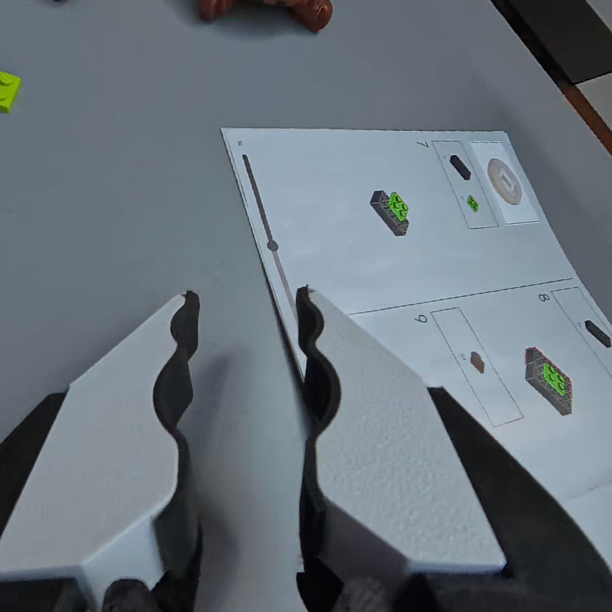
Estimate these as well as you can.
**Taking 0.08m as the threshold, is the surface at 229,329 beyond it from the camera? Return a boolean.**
true

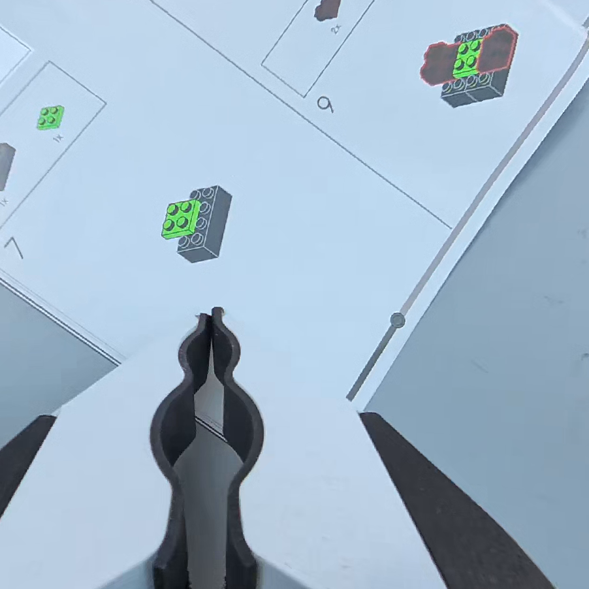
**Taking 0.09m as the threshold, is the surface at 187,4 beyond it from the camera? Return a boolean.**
true

